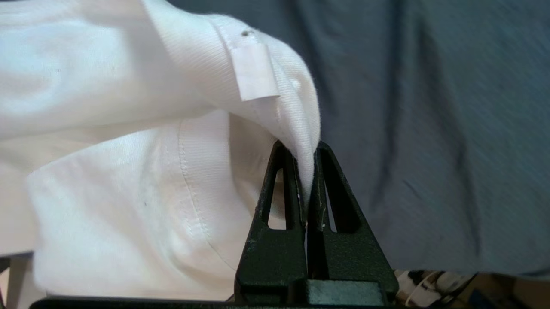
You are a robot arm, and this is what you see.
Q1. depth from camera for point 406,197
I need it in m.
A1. 0.298 m.

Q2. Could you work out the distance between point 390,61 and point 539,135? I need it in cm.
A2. 20.0 cm.

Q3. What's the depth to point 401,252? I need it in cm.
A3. 32.6 cm.

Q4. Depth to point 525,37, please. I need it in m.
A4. 0.274 m.

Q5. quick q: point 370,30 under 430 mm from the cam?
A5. Yes.

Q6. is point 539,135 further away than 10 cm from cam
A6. Yes.

